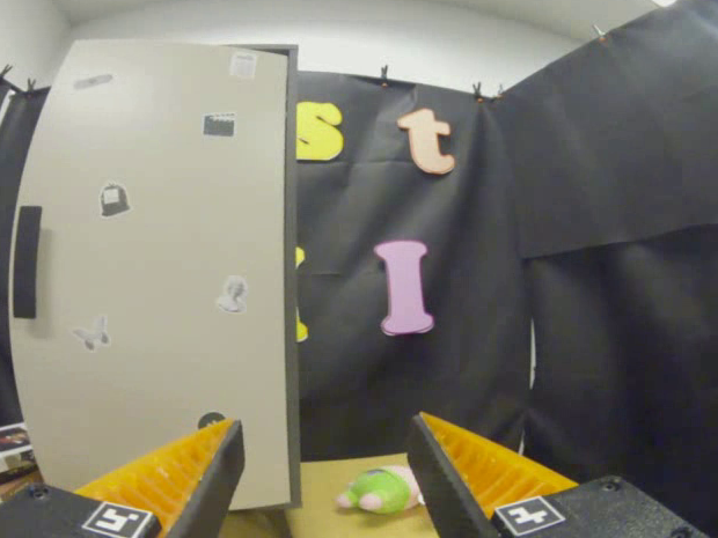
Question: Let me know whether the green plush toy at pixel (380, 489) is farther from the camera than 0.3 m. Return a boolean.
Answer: True

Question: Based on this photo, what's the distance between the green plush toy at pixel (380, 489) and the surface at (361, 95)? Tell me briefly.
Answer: The distance is about 1.131 m.

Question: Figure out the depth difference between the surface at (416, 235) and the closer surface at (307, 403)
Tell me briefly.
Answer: The surface at (416, 235) is 0.128 m farther back.

